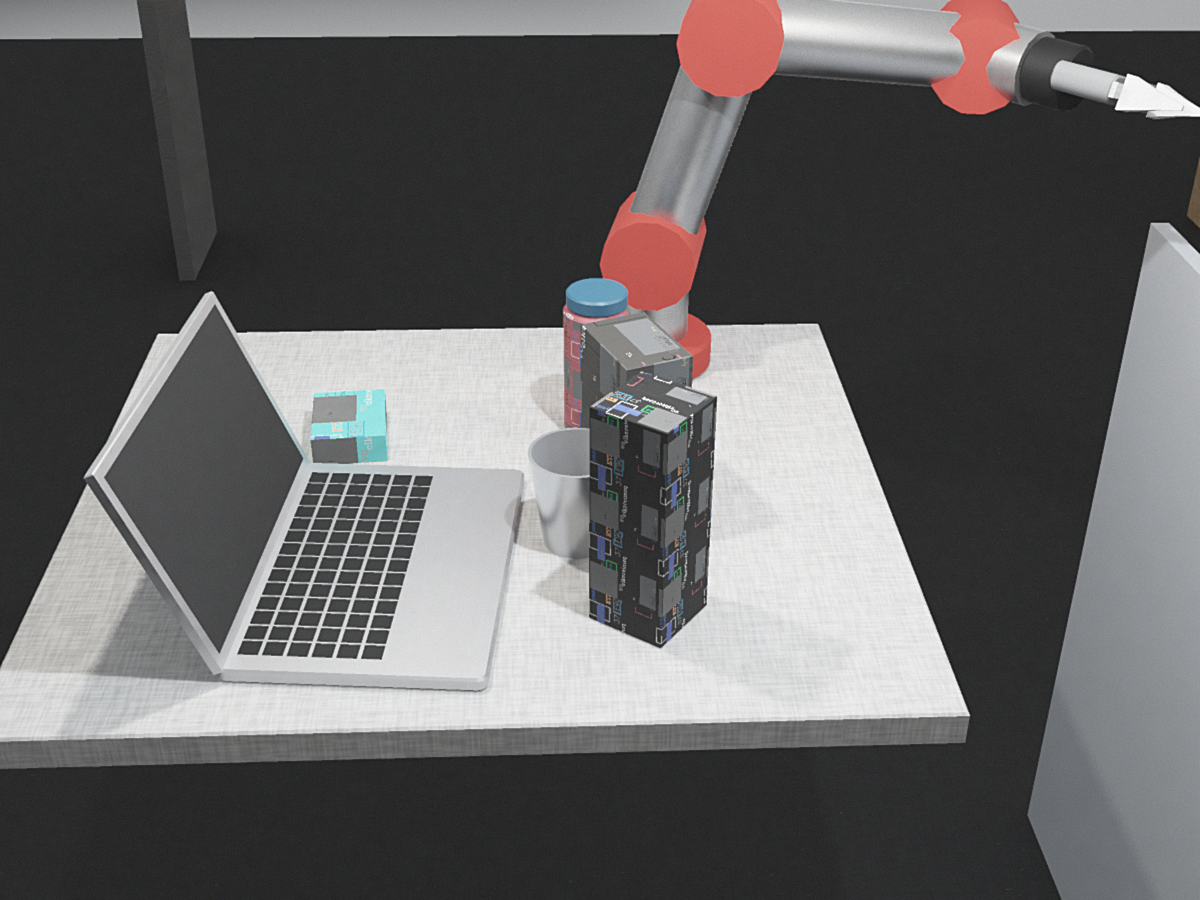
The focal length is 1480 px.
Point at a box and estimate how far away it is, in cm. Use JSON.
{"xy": [650, 506], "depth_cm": 109.8}
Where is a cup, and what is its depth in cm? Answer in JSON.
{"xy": [562, 491], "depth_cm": 121.6}
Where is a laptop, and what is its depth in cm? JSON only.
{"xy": [301, 534], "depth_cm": 126.8}
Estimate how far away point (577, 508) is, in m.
1.226
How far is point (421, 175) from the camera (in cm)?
422.7
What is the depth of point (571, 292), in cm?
136.8
